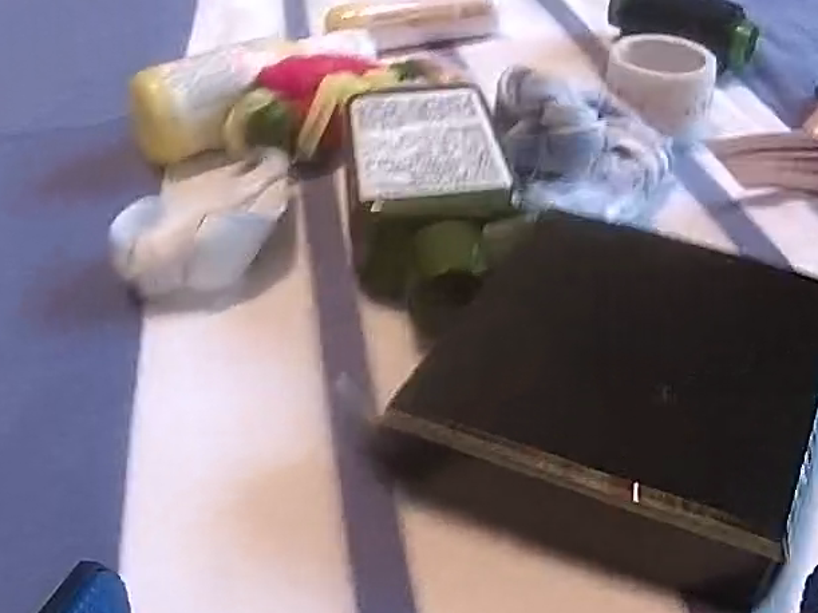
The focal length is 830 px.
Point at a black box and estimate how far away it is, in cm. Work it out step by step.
Location: (621, 406)
Edges: (437, 344), (810, 452)
Apparent span = √((810 − 437)² + (452 − 344)²) = 388 px
Physical span ≈ 6.8 cm
Distance = focal length × physical span / apparent span = 830 × 6.8 / 388 = 14.5 cm
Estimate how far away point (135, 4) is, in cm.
35.8
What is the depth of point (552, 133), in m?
0.212
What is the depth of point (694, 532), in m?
0.120
